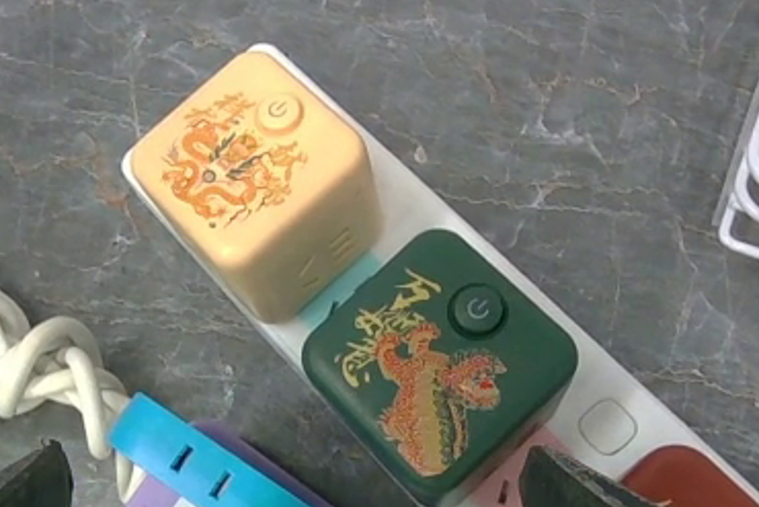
Q: Starting from the centre of the picture, which direction leads away from the blue round plug, right or left?
A) left
B) right
A: B
Q: Zoomed in at the top of this image and scrolling down, which of the cream cube seen at (253, 177) or the white strip comes into view first?
A) the cream cube
B) the white strip
A: A
Q: To pan the camera from the white strip toward the cream cube seen at (253, 177), which way should it turn, right or left?
A) right
B) left
A: B
Q: Panning a tight window horizontally from the blue round plug toward the white strip: is that a pan to the left or right?
A) right
B) left
A: A
Q: Suppose a haze effect is added that grows stronger toward the top of the picture; which of the blue round plug or the cream cube seen at (253, 177) looks hazier?
A) the blue round plug
B) the cream cube
A: B
Q: If a cloth were dragged sideways across the view toward the right, which would be the final one it met, the cream cube seen at (253, 177) or the dark green cube seen at (433, 368)?
A) the cream cube
B) the dark green cube
A: B
